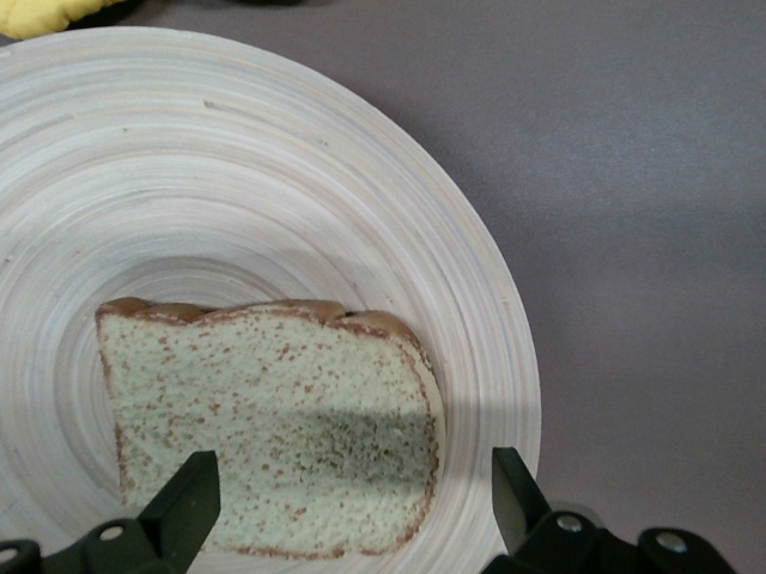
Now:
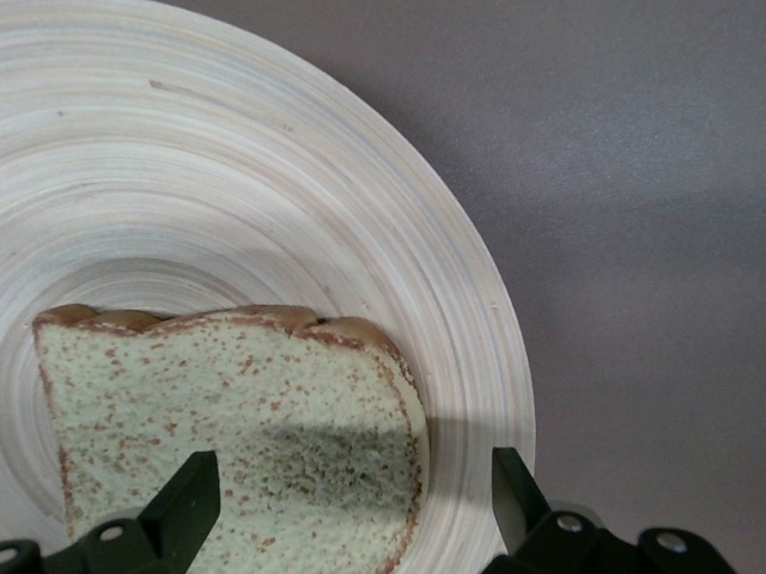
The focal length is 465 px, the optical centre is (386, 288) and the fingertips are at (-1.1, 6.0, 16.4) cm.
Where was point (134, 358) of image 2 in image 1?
[184, 345]
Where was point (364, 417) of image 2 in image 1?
[388, 399]
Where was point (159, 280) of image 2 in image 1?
[204, 276]
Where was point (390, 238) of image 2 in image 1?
[413, 240]
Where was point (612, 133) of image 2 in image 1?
[612, 146]
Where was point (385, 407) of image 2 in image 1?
[407, 389]
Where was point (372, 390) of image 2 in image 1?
[396, 374]
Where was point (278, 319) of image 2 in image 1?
[312, 311]
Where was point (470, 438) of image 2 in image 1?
[483, 419]
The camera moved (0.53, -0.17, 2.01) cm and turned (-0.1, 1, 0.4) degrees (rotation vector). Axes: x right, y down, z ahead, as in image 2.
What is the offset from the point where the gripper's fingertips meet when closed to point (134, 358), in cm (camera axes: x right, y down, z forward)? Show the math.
Match in image 1: (184, 345)
Lens distortion: small
Without the rotation = (184, 345) rotated by (0.1, -1, -0.4) degrees = (175, 346)
Parallax in x = 175 - 134 = 41 px
Pixels from centre = 175 - 386 = -211 px
Depth = (focal length * move right - pixels from centre * move ahead) / parallax = (465 * 0.53 - (-211) * 2.01) / 41 = (246.45 - (-424.11)) / 41 = 670.56 / 41 = 16.4 cm
Right of the camera = (x - centre x) * depth / focal length = (134 - 386) * 16.4 / 465 = -8.9 cm
Down from the camera = (y - centre y) * depth / focal length = (358 - 288) * 16.4 / 465 = 2.5 cm
From the fingertips = (right, down, depth) - fingertips = (-8.9, 2.5, 16.4) - (-1.1, 6.0, 16.4) = (-7.8, -3.5, 0.0) cm
Between the fingers? no
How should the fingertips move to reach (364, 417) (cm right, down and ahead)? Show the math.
Match in image 1: (388, 399)
Lens distortion: small
Without the rotation = (388, 399) rotated by (0.1, -1, -0.4) degrees = (381, 398)
Parallax in y = 398 - 417 = -19 px
Pixels from centre = 398 - 288 = 110 px
Depth = (focal length * move down - pixels from centre * move ahead) / parallax = (465 * (-0.17) - 110 * 2.01) / (-19) = (-79.05 - 221.1) / (-19) = -300.15 / (-19) = 15.8 cm
Right of the camera = (x - centre x) * depth / focal length = (364 - 386) * 15.8 / 465 = -0.7 cm
Down from the camera = (y - centre y) * depth / focal length = (417 - 288) * 15.8 / 465 = 4.4 cm
From the fingertips = (right, down, depth) - fingertips = (-0.7, 4.4, 15.8) - (-1.1, 6.0, 16.4) = (0.4, -1.6, -0.6) cm
Between the fingers? maybe
